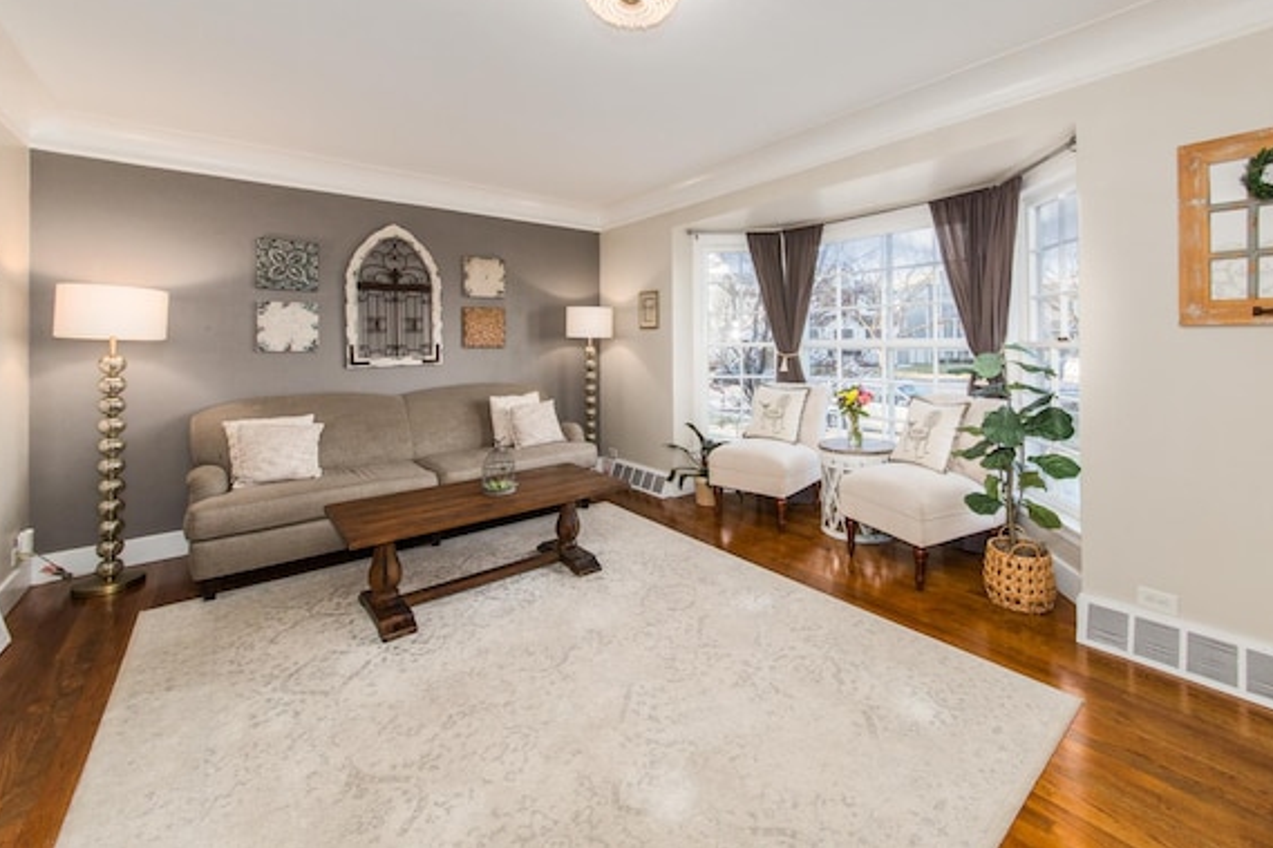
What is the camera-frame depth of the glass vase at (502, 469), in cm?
307.2
